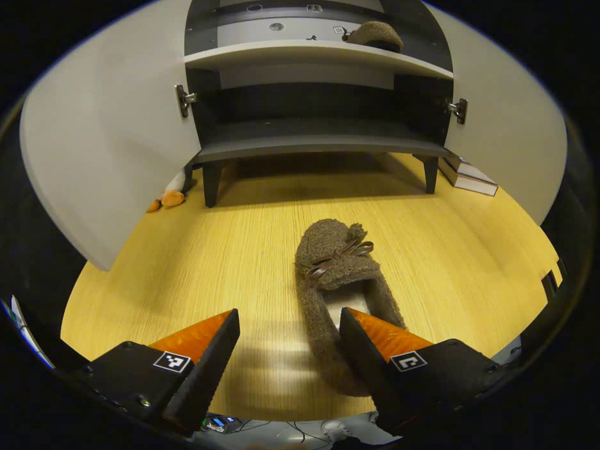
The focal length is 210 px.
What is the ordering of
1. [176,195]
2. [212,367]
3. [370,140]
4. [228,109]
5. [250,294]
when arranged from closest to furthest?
[212,367] → [250,294] → [370,140] → [176,195] → [228,109]

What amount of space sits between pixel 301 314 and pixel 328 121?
1.356 feet

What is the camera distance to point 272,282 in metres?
0.235

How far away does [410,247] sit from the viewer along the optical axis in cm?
26.4

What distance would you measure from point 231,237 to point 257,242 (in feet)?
0.141

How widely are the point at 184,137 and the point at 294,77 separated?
377 mm

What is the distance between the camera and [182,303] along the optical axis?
206 mm

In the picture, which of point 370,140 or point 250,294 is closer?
point 250,294

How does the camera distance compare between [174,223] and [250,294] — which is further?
[174,223]

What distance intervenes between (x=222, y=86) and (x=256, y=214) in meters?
0.406

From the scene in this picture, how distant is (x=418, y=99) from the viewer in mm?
320

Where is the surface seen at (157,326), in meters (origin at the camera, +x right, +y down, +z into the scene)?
(-0.174, 0.142, 0.177)

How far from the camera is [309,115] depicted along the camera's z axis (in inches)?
17.80

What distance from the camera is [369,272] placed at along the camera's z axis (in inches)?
6.58

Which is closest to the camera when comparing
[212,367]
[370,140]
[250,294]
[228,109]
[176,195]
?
[212,367]

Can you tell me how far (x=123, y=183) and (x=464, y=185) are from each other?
2.014 feet

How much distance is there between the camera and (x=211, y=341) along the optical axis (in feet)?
0.305

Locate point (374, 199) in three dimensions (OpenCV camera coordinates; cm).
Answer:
(13.5, -5.1, 35.2)

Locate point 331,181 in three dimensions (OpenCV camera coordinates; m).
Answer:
(0.064, -0.098, 0.402)

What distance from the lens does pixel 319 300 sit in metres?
0.174

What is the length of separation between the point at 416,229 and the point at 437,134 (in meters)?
0.222

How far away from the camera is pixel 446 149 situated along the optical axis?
0.281 metres

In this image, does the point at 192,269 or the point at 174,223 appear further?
the point at 174,223
